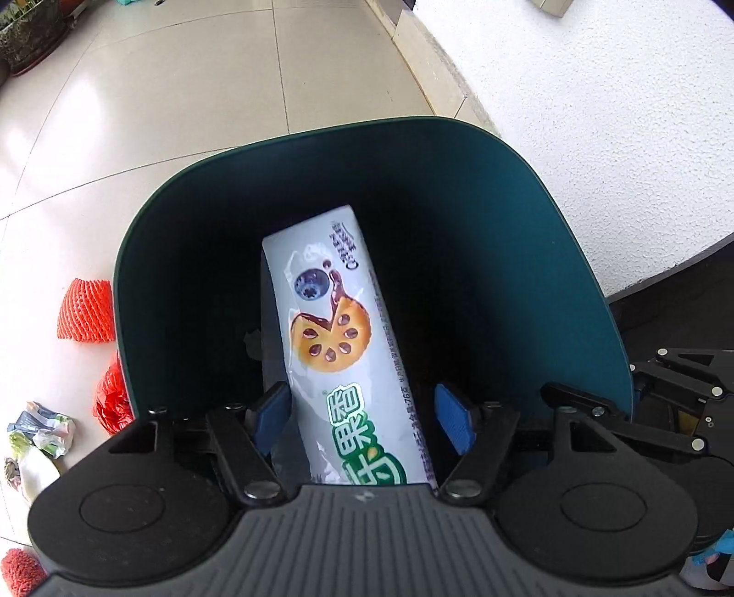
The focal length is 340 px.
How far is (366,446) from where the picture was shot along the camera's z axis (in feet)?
0.415

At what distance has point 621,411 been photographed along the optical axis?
0.411ft

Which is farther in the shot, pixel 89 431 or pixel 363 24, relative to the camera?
pixel 363 24

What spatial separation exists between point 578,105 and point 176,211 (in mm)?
396

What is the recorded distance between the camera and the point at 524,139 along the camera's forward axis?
384 mm

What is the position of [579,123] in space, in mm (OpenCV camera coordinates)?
(237, -199, 288)

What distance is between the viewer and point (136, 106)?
0.474 meters

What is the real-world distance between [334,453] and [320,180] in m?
0.128

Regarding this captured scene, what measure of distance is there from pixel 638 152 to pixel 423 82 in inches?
18.68

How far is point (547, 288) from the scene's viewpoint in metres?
0.174

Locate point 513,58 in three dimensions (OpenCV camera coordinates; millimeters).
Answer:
(202, -334, 349)

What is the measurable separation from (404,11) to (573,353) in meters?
0.787

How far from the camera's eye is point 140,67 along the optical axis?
1.680ft

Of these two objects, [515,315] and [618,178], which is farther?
[618,178]

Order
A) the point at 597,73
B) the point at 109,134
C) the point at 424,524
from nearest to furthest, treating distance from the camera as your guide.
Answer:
the point at 424,524, the point at 597,73, the point at 109,134

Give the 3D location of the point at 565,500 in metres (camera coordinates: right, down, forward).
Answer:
(0.038, 0.038, 0.049)

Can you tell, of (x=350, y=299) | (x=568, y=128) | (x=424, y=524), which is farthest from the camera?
(x=568, y=128)

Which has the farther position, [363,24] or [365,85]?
[363,24]

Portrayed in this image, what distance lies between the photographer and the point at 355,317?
0.475 feet

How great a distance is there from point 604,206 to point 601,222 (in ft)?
0.062

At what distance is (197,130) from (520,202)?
531 millimetres

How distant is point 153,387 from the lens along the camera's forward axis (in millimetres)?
114

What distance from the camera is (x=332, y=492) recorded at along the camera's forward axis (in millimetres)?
58
